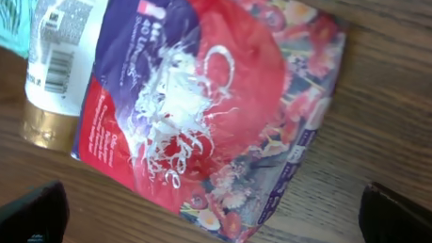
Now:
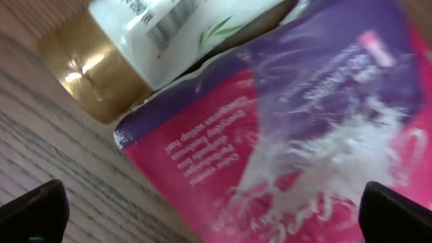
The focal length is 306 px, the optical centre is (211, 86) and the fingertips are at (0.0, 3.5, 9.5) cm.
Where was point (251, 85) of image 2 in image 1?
[100, 86]
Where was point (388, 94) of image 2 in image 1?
[171, 37]
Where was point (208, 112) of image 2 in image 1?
[92, 117]
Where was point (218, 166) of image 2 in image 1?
[112, 147]
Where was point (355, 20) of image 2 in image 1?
out of view
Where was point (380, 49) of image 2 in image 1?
[153, 7]
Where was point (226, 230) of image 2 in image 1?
[144, 187]
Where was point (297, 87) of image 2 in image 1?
[122, 70]
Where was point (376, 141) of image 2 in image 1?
[184, 77]
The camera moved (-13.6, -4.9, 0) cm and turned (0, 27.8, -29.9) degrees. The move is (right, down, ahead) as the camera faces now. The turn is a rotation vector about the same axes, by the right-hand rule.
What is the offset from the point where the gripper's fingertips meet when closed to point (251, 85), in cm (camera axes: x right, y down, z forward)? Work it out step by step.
In image 1: (100, 86)
Lens distortion: small
Without the rotation = (100, 86) rotated by (0, -27.8, 29.9) degrees = (-92, -38)
Shift in x = -92 - 251 = -343 px
Pixels from centre = -92 - 211 = -303 px
Depth = (focal length × move right - pixels from centre × move ahead) / shift = (306 × (-13.6) - (-303) × 0) / (-343) = (-4161.6 - 0) / (-343) = -4161.6 / (-343) = 12.1 cm
Right of the camera = (x - centre x) × depth / focal length = (251 - 211) × 12.1 / 306 = 1.6 cm
Down from the camera = (y - centre y) × depth / focal length = (85 - 86) × 12.1 / 306 = 0.0 cm
From the fingertips = (right, down, depth) - fingertips = (1.6, 0.0, 12.1) - (0.0, 3.5, 9.5) = (1.6, -3.5, 2.6) cm
Would the fingertips close on that exact spot? no
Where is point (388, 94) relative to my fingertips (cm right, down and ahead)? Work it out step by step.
In image 1: (171, 37)
Lens distortion: small
Without the rotation = (171, 37) rotated by (0, -27.8, 29.9) degrees = (42, -31)
Shift in x = 42 - 388 = -346 px
Pixels from centre = 42 - 211 = -169 px
Depth = (focal length × move right - pixels from centre × move ahead) / shift = (306 × (-13.6) - (-169) × 0) / (-346) = (-4161.6 - 0) / (-346) = -4161.6 / (-346) = 12.0 cm
Right of the camera = (x - centre x) × depth / focal length = (388 - 211) × 12.0 / 306 = 6.9 cm
Down from the camera = (y - centre y) × depth / focal length = (94 - 86) × 12.0 / 306 = 0.3 cm
From the fingertips = (right, down, depth) - fingertips = (6.9, 0.3, 12.0) - (0.0, 3.5, 9.5) = (6.9, -3.2, 2.5) cm
Would the fingertips close on that exact spot? no
